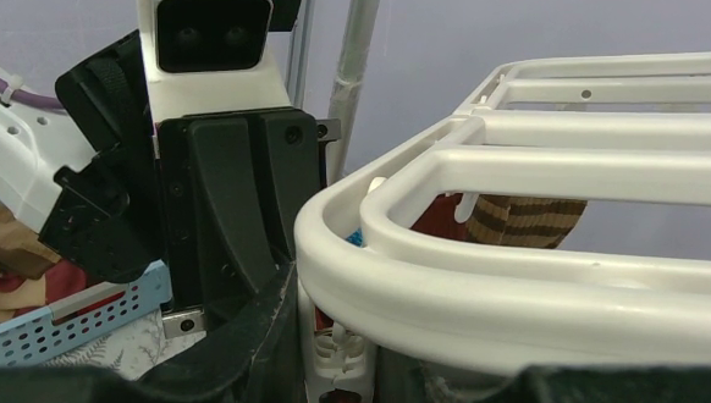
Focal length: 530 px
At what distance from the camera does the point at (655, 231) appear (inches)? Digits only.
23.5
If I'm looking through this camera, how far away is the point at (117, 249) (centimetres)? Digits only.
30.7
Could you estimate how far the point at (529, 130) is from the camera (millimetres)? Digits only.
225
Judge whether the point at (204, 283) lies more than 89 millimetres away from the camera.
yes
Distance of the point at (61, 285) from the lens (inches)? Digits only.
22.0
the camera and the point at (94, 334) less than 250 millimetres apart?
no
